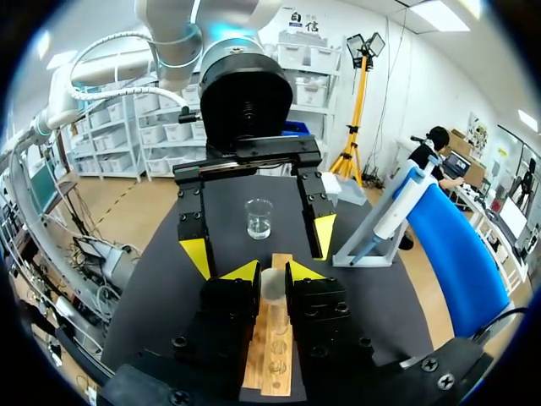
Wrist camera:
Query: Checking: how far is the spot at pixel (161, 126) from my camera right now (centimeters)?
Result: around 174.5 cm
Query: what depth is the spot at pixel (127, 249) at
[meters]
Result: around 1.116 m
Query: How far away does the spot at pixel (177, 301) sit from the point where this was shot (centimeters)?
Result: around 27.7 cm
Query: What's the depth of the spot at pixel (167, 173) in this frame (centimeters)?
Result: around 200.7 cm
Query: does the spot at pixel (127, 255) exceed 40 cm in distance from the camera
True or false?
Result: true
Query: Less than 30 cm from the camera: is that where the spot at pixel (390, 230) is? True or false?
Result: true
